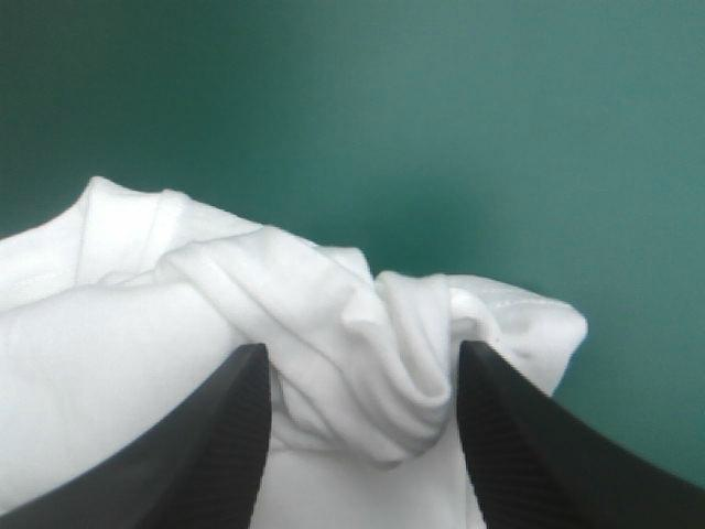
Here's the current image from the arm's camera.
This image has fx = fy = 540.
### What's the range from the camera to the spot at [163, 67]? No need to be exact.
Looks like 17 cm.

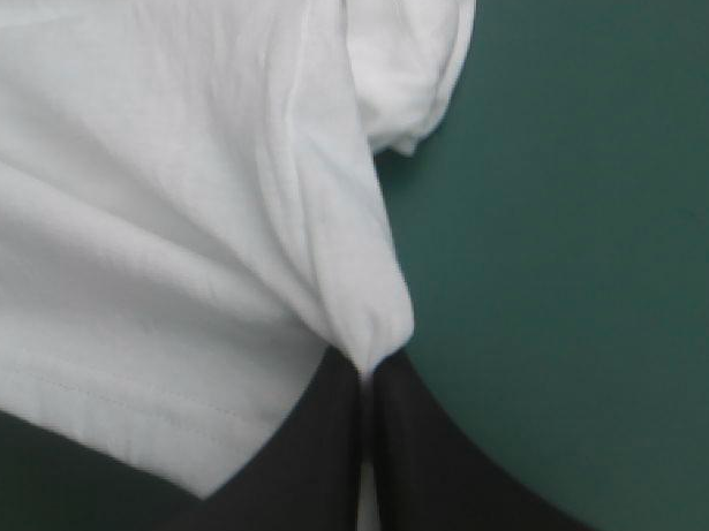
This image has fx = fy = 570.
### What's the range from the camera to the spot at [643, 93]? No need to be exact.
Looks like 22 cm.

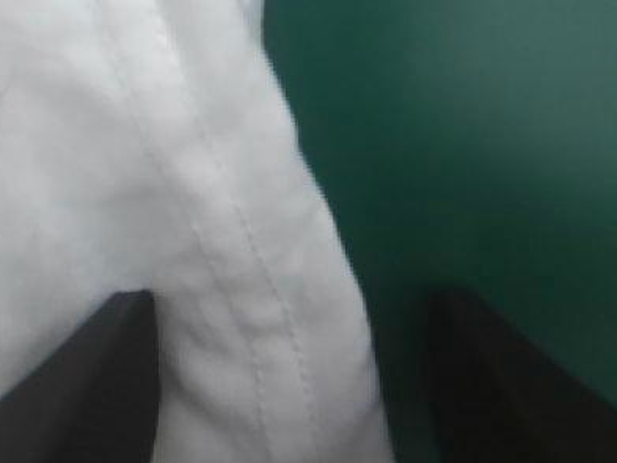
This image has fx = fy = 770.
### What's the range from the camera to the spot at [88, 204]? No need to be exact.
Looks like 12 cm.

